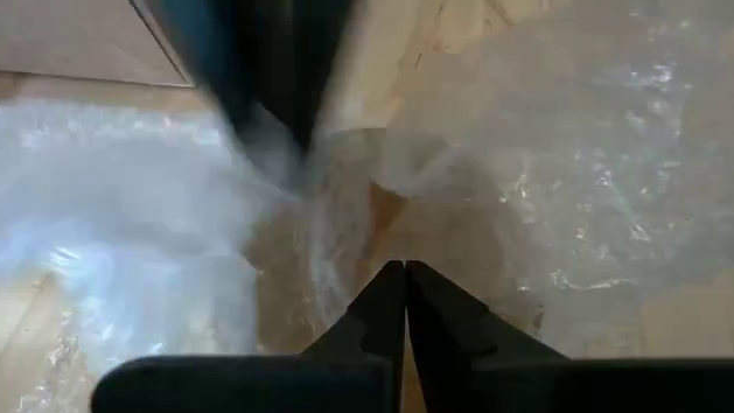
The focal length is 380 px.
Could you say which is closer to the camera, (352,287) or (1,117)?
(352,287)

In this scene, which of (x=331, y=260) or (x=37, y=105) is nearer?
(x=331, y=260)

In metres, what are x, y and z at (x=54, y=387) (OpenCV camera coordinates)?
(-0.156, 0.090, 0.187)

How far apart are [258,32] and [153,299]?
7.10 inches

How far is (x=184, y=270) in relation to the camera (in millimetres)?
213

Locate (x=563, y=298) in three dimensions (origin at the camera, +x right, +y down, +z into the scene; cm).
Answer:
(10.3, 4.8, 19.5)

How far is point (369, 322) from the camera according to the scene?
6.8 centimetres

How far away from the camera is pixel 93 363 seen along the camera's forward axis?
0.19 metres

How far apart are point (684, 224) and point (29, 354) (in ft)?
1.19

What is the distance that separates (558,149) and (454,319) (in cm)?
20.6

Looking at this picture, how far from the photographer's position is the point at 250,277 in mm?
209

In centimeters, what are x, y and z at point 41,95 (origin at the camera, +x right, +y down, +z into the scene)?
(-23.9, -8.2, 27.8)

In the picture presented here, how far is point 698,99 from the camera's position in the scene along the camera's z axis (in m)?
0.25

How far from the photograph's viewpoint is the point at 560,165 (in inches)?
9.16

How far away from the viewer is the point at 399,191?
0.749ft

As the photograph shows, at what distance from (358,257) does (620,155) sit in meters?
0.18

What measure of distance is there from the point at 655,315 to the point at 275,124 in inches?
8.27

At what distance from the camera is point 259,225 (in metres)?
0.22

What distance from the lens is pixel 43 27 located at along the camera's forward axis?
245 mm

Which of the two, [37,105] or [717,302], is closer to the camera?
[717,302]

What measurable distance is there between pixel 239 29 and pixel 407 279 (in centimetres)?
6.7
